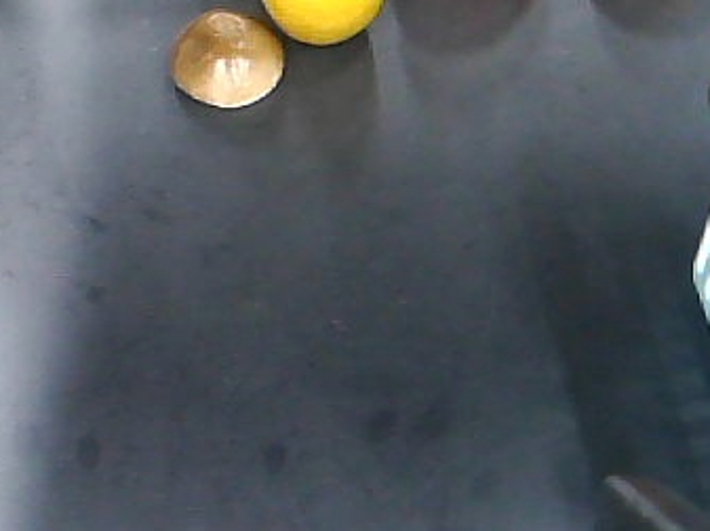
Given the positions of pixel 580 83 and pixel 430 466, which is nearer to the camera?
pixel 430 466

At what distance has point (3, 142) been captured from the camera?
2.003 ft

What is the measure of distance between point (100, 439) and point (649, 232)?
0.303 m

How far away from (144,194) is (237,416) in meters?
0.155

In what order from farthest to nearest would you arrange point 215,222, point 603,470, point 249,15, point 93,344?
1. point 249,15
2. point 215,222
3. point 93,344
4. point 603,470

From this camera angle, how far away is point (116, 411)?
0.503m

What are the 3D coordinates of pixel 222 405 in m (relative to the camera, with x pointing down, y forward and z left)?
(0.069, 0.505, 0.065)

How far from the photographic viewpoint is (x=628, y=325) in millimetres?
534

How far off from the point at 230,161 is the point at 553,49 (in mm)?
209

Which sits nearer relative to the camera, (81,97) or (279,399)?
(279,399)

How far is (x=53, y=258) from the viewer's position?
56.0 cm

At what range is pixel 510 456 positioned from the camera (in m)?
0.491

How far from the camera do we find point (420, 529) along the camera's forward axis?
0.469 meters

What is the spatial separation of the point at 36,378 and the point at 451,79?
0.991ft

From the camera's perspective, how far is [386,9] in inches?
26.64

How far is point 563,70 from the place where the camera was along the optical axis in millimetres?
642

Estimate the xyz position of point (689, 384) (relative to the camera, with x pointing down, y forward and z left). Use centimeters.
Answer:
(5.7, 51.3, -15.7)

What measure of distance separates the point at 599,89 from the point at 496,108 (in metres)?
0.061

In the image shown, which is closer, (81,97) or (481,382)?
(481,382)

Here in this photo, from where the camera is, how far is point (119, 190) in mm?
589

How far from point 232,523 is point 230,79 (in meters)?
0.277

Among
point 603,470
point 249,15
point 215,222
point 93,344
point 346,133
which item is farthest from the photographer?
point 249,15

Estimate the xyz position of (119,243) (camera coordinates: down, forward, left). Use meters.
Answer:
(-0.012, 0.567, 0.130)
